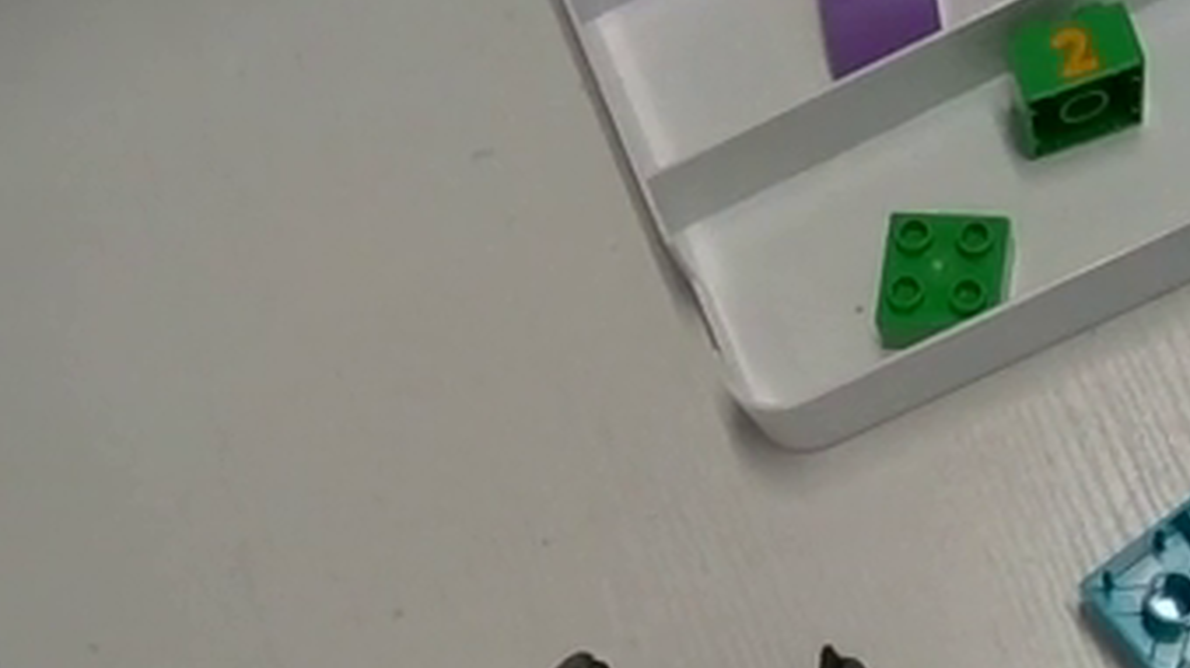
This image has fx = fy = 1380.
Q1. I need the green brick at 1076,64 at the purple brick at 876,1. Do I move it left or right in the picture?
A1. Left

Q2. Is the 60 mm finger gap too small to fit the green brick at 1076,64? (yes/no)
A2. No

